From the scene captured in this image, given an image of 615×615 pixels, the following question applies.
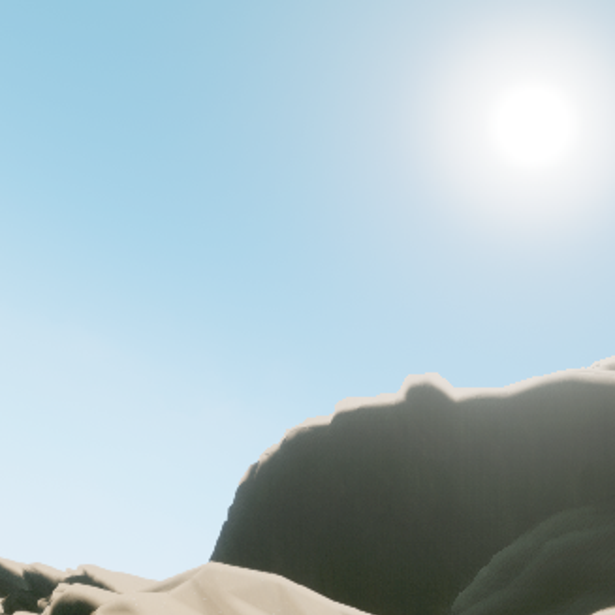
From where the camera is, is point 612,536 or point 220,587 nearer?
point 220,587

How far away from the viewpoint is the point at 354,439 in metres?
33.3

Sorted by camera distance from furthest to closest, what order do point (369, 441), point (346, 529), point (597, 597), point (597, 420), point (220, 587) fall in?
point (369, 441) → point (346, 529) → point (597, 420) → point (597, 597) → point (220, 587)

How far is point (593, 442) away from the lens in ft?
82.0

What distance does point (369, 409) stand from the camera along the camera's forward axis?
3349cm

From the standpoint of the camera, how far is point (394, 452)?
31.6 m

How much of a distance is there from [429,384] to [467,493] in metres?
5.16

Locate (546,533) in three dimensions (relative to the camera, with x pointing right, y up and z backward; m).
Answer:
(8.26, -7.47, -21.73)

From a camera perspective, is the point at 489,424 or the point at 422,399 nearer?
the point at 489,424

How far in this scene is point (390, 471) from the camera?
102ft

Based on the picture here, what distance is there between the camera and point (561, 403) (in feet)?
88.3

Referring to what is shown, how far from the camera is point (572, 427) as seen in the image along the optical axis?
2616cm

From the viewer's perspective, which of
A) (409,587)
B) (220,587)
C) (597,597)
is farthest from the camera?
(409,587)

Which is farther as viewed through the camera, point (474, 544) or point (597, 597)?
point (474, 544)

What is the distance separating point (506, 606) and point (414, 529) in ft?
39.8

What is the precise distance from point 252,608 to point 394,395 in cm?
2386

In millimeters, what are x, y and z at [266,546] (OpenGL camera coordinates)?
(-1960, -11718, -33011)

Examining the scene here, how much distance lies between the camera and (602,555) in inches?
717

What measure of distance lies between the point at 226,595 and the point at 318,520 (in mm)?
22864

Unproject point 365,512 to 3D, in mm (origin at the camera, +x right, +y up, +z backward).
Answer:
(2931, -9481, -30734)

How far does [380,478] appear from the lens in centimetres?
3092

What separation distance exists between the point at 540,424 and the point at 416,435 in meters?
6.44

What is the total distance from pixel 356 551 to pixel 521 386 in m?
10.6
